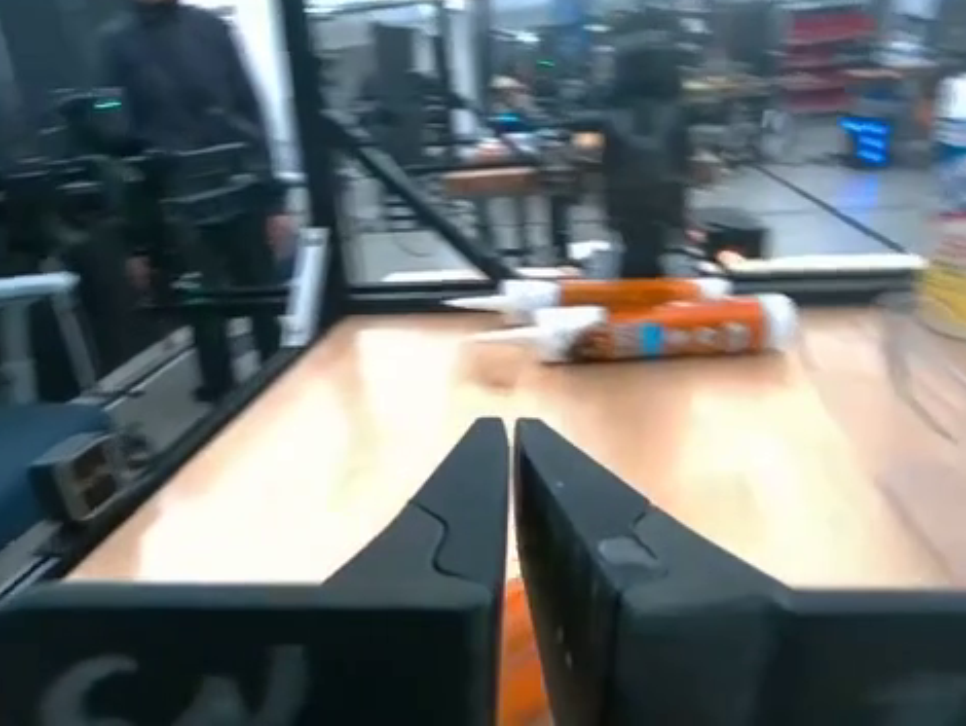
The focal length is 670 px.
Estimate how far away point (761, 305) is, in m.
0.577
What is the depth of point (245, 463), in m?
0.499
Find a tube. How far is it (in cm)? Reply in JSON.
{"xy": [745, 323], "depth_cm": 57.3}
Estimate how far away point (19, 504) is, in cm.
109.1
